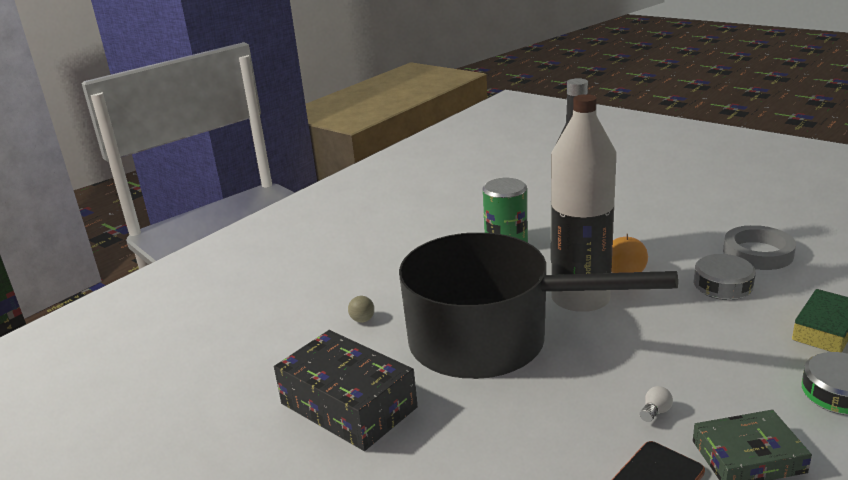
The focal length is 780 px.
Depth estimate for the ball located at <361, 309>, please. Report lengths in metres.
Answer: 1.147 m.
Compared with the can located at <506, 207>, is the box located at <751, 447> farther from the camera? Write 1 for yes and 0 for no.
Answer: 0
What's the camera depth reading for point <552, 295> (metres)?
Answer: 1.184 m.
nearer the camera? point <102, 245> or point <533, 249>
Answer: Point <533, 249>.
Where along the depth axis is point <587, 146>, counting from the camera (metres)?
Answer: 1.044 m.
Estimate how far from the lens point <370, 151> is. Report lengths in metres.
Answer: 2.491 m.
